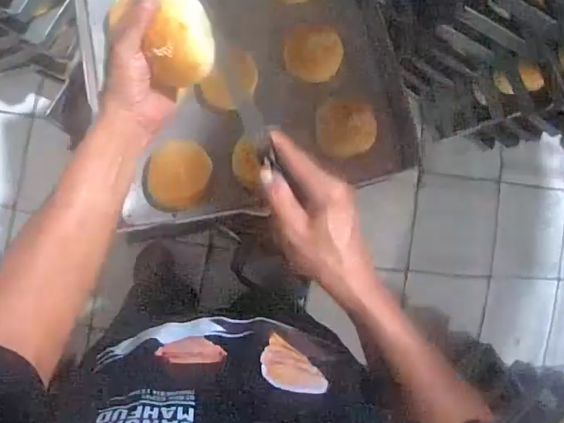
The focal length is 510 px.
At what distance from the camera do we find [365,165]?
765mm

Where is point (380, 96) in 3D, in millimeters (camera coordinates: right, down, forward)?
(156, -168, 757)

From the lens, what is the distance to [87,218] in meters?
0.421

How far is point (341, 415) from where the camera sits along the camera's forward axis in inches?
14.58

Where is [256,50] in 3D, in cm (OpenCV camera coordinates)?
(-3.6, -25.4, 77.9)

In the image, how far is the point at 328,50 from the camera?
0.764 meters

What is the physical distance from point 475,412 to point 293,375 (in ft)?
0.644

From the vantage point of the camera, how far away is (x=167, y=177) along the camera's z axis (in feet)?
2.337

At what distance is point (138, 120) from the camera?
0.455m

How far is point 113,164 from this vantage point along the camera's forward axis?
17.35 inches

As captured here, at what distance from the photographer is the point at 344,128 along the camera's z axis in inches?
30.11

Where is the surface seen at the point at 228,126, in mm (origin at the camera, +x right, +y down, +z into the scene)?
(-78, -123, 729)

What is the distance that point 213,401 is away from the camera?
34.3cm
